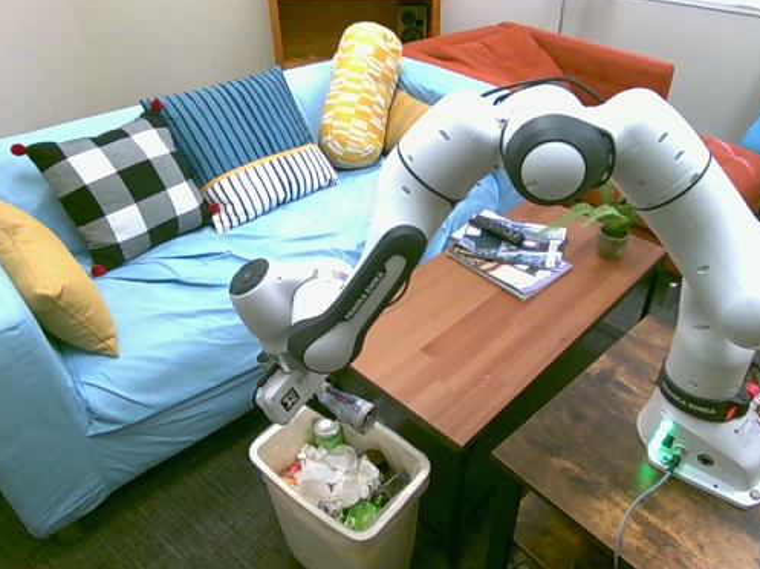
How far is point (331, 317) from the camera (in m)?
0.786
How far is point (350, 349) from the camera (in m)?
0.813
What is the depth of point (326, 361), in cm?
81.0
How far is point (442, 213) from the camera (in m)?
0.777
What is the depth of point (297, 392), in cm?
97.1
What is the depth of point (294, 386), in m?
0.966
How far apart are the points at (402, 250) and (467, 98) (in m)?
0.198
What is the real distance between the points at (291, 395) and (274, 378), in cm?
4.2
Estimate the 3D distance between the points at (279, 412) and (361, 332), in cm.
24.7
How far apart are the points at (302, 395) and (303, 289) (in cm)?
21.7
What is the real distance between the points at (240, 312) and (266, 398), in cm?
15.4
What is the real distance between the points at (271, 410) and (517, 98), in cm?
58.6
